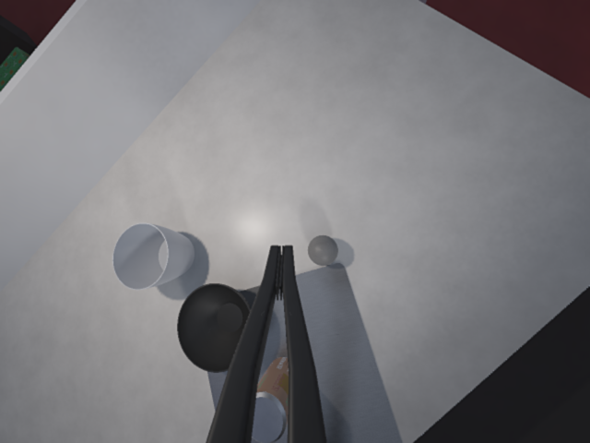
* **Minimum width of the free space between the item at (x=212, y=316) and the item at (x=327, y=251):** 5.5 inches
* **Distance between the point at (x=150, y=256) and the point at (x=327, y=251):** 15.7 inches
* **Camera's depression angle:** 76°
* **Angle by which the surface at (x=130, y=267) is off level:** 83°
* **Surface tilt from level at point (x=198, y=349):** 57°
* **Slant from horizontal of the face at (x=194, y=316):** 52°
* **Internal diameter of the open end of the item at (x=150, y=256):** 4.8 inches
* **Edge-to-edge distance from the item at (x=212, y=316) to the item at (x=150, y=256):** 2.0 inches
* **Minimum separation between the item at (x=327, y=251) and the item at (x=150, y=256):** 9.9 inches
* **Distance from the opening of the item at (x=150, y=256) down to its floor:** 3.7 inches
